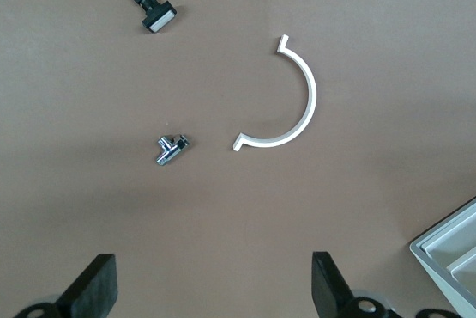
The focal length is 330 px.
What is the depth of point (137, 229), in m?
0.572
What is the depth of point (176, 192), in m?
0.561
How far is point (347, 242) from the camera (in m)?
0.589
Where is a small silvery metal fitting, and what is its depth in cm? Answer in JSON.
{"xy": [170, 150], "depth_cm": 52.9}
